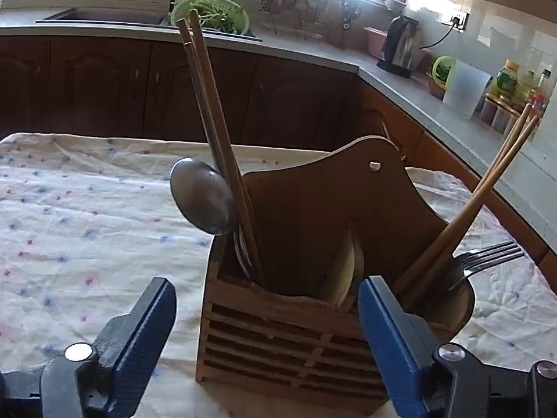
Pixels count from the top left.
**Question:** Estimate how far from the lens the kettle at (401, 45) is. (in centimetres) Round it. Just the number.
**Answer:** 122

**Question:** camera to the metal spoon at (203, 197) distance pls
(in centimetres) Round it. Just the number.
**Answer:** 15

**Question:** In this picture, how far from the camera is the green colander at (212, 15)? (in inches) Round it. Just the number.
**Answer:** 49

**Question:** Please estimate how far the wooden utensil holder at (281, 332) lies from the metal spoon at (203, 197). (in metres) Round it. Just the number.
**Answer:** 0.09

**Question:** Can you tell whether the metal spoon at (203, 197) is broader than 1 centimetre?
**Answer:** Yes

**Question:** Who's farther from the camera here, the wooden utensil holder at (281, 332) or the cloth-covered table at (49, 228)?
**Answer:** cloth-covered table

